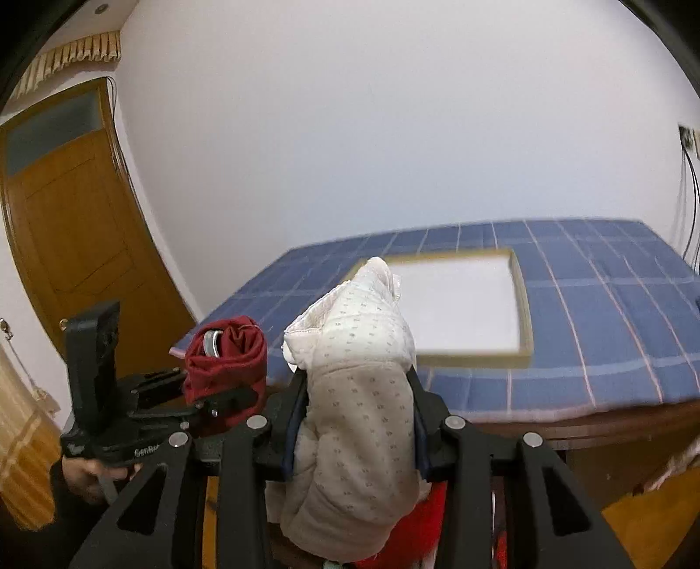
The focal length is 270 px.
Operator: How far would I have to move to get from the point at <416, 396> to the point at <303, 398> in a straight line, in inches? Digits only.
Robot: 1.6
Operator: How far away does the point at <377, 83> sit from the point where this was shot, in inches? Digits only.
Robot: 18.7
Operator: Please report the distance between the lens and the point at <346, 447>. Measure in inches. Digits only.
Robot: 3.1
